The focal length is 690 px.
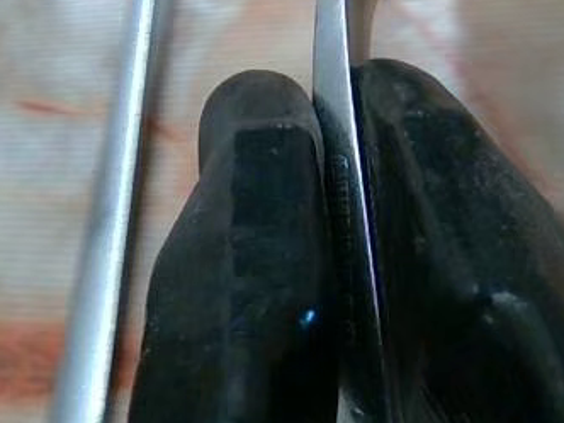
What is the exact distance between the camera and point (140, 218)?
0.11m

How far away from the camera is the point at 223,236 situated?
65mm

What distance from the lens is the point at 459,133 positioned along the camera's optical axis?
3.27 inches

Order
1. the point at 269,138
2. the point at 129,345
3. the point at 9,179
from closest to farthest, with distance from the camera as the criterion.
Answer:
the point at 269,138 < the point at 129,345 < the point at 9,179

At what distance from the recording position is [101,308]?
0.11 metres

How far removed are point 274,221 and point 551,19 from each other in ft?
0.22

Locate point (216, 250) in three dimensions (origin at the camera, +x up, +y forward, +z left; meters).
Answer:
(-0.004, 0.064, 0.006)

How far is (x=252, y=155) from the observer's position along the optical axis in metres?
0.08

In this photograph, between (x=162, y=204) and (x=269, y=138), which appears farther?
(x=162, y=204)

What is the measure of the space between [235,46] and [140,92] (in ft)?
0.06

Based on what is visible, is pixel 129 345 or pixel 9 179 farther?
pixel 9 179

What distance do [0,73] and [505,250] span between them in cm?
11.1

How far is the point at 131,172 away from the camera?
113 mm

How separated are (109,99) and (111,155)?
0.045ft

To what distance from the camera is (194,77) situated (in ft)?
0.39

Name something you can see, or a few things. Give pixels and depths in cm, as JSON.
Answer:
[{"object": "fork", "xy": [148, 58], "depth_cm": 12.3}]

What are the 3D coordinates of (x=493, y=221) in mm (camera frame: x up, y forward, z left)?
(-1, 68, -21)

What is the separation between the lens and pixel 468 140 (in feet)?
0.27
